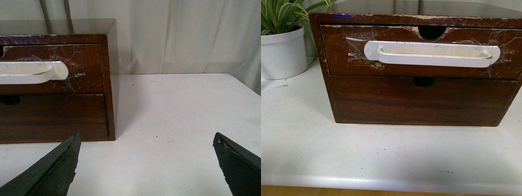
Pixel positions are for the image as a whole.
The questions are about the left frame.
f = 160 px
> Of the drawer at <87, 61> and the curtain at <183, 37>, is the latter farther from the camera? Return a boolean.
true
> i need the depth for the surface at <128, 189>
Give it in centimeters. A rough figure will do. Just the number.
26
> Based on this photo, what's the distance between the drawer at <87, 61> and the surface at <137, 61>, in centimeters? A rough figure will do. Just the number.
39
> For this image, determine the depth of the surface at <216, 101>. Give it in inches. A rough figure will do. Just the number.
19
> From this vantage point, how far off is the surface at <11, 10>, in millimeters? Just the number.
488
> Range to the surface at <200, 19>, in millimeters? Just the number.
517
